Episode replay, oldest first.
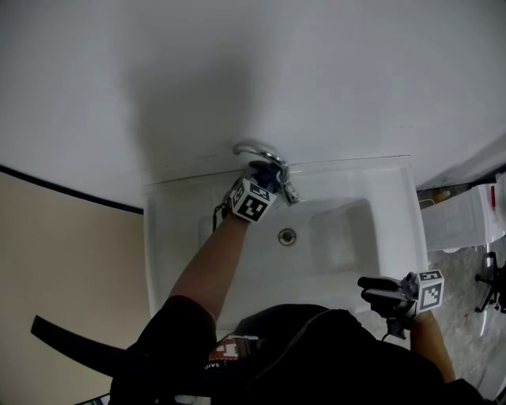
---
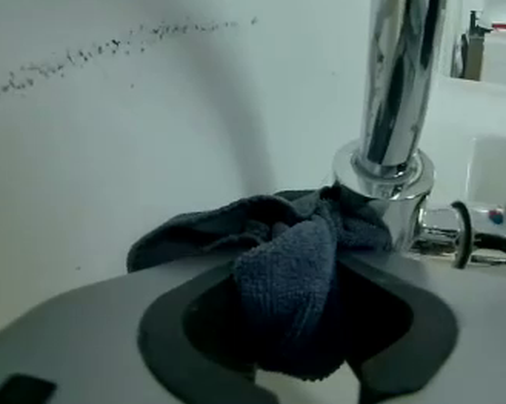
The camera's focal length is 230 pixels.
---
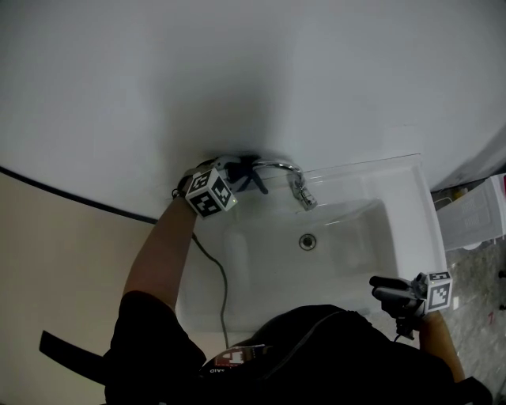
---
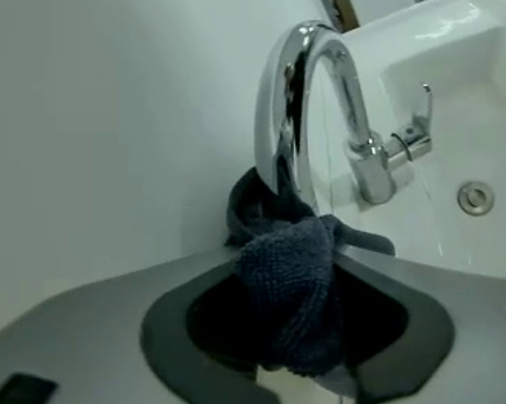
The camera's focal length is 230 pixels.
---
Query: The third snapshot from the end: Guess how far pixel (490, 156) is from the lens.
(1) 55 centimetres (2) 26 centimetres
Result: 2
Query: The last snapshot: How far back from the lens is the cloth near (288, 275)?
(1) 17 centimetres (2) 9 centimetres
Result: 2
